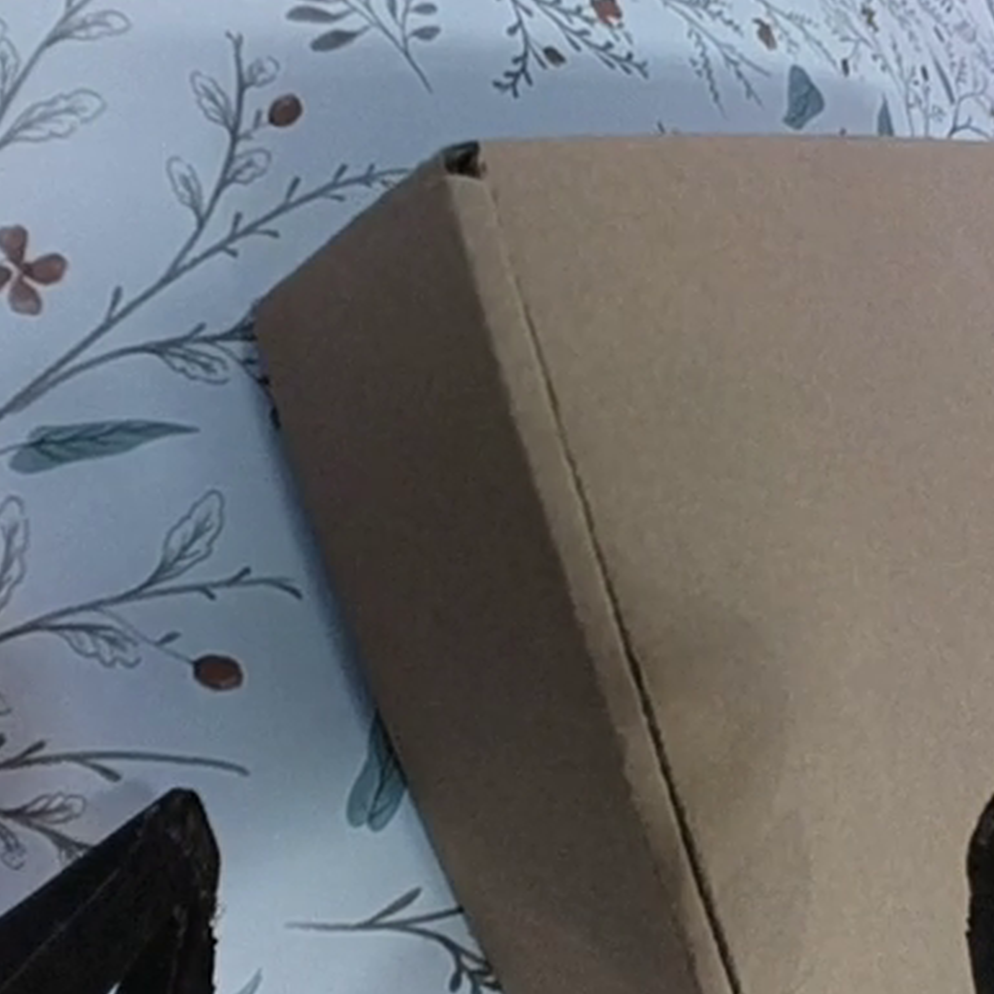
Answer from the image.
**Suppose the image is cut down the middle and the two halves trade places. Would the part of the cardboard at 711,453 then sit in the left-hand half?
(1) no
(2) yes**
(2) yes

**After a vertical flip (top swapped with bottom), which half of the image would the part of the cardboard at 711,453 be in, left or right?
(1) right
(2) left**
(1) right

